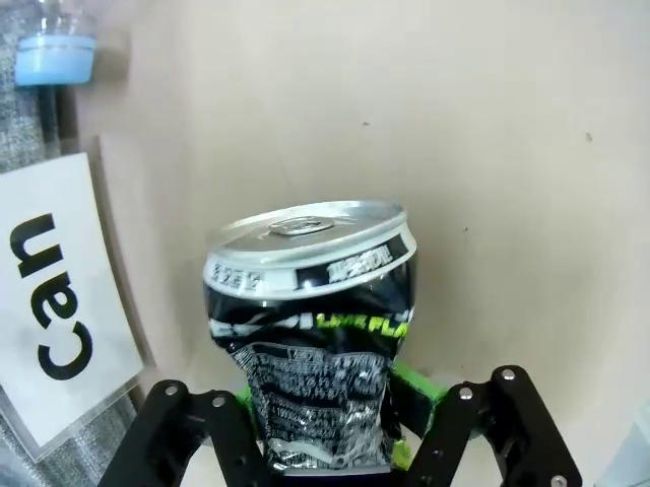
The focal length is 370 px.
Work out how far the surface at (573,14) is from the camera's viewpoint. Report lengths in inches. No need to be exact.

4

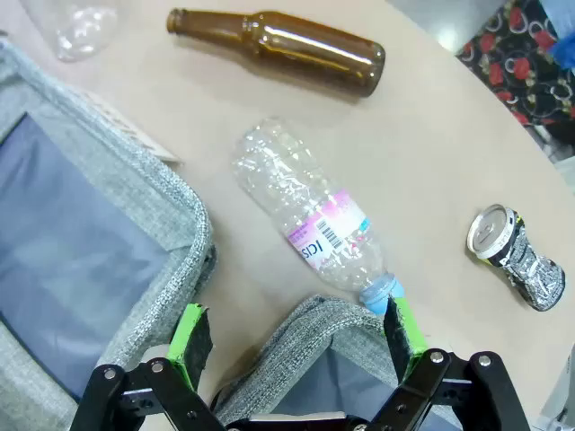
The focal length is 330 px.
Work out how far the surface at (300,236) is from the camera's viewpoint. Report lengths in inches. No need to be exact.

9

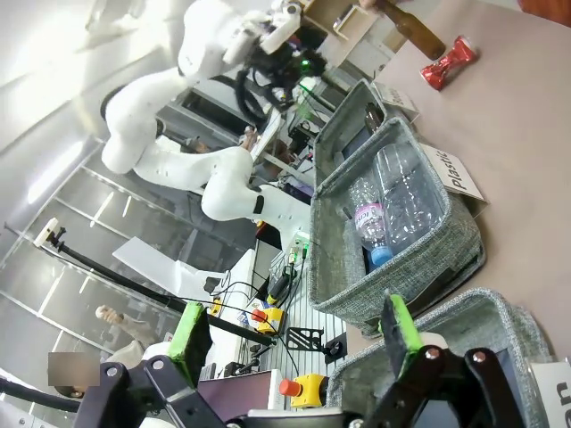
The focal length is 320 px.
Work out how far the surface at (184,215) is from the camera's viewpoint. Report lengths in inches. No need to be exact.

171

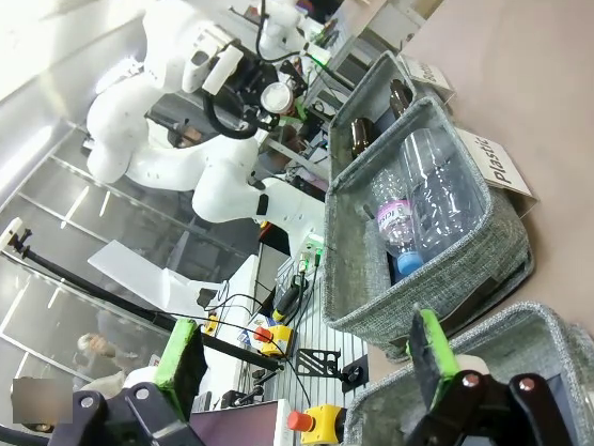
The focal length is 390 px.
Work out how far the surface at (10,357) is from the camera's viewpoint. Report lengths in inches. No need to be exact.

98

